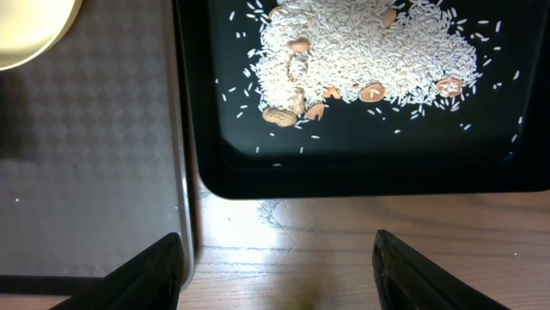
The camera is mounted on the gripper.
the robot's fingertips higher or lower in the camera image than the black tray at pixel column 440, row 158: lower
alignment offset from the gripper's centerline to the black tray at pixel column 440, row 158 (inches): 5.6 to the right and 1.2 down
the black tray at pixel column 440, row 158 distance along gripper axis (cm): 14.2
